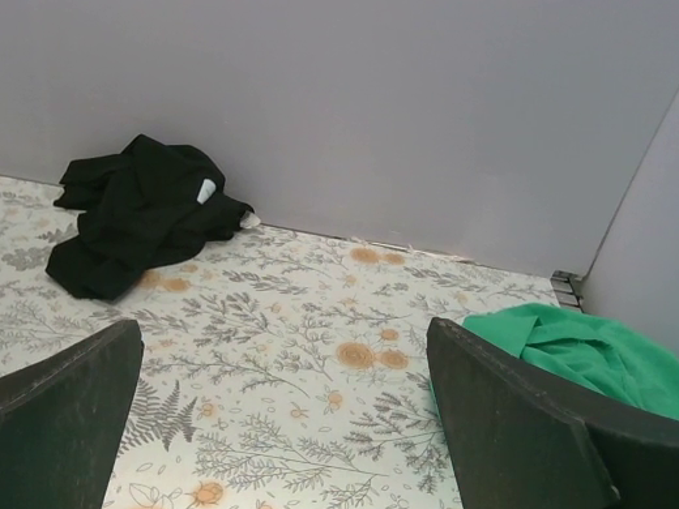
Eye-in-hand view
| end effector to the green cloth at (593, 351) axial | 14.4 cm |
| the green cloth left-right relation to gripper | Right |
